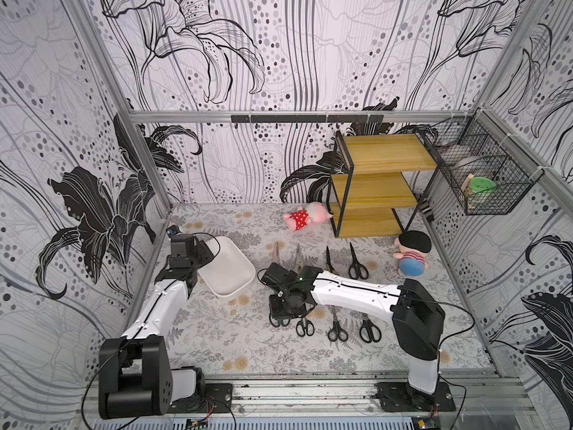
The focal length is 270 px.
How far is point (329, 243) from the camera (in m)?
1.102
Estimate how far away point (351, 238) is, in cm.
112.0
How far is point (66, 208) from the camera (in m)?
0.696
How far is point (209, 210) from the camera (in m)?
1.224
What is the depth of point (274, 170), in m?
1.143
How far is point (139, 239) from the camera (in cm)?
105.4
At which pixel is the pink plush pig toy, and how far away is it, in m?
(316, 212), 1.118 m
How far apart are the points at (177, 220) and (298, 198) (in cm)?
54.8
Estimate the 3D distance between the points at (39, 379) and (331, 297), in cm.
71.1
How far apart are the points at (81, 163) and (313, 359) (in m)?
0.866
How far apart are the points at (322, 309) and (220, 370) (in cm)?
37.0
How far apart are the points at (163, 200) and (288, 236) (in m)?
0.589
